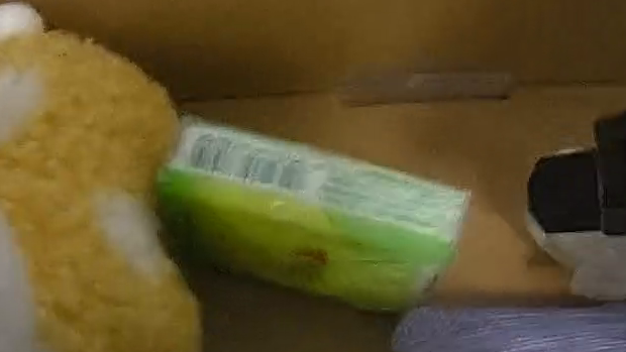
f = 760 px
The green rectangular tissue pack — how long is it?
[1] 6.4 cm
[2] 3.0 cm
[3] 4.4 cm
[1]
